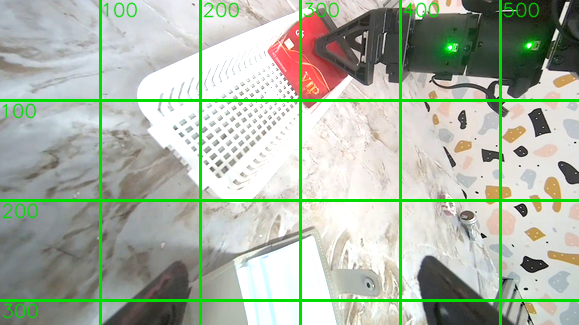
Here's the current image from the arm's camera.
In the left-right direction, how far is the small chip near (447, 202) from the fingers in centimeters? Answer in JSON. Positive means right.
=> {"right_cm": 26.9}
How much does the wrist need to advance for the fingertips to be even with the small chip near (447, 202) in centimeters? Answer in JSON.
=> {"result_cm": 27.8}
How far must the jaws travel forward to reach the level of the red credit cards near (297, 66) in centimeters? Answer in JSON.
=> {"result_cm": 23.3}
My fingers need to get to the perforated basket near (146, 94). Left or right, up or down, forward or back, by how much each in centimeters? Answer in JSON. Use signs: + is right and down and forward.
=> {"right_cm": -10.0, "down_cm": -4.4, "forward_cm": 8.4}
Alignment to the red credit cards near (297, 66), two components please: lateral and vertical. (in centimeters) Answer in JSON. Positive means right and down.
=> {"right_cm": -0.7, "down_cm": -3.2}
